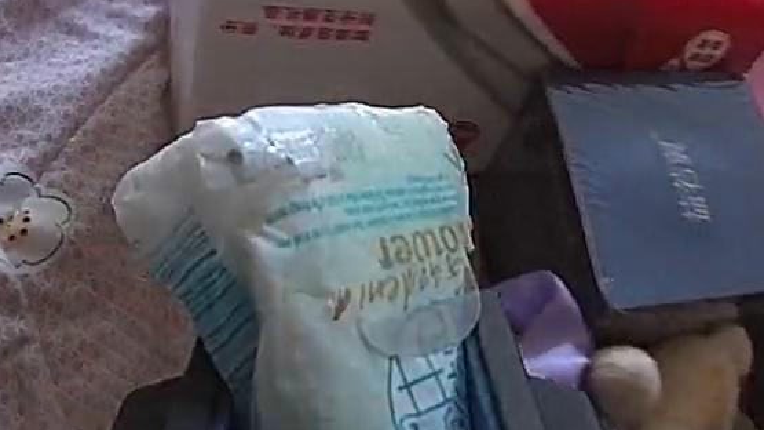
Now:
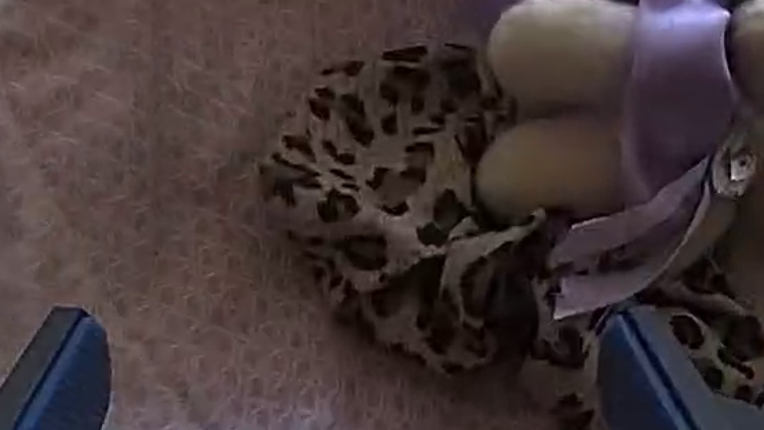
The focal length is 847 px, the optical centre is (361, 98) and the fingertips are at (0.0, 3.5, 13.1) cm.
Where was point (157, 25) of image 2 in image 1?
[159, 304]
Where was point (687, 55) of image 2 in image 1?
[552, 388]
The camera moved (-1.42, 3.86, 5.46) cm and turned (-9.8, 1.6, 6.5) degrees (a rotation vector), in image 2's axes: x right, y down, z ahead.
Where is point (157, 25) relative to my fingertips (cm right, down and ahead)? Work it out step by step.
In image 1: (159, 304)
Lens distortion: too large to triangulate
Depth ≈ 17.2 cm
Right of the camera = (x - centre x) × depth / focal length = (157 - 361) × 17.2 / 847 = -4.1 cm
Down from the camera = (y - centre y) × depth / focal length = (25 - 98) × 17.2 / 847 = -1.5 cm
Offset = (right, down, depth) - fingertips = (-4.1, -1.5, 17.2) - (0.0, 3.5, 13.1) = (-4.1, -5.0, 4.1) cm
Between the fingers? no
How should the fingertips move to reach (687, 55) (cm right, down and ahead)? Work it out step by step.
In image 1: (552, 388)
Lens distortion: too large to triangulate
Depth ≈ 14.1 cm
Right of the camera ≈ 5.7 cm
Down from the camera ≈ -0.7 cm
Offset = (right, down, depth) - fingertips = (5.7, -0.7, 14.1) - (0.0, 3.5, 13.1) = (5.7, -4.2, 1.0) cm
Between the fingers? no
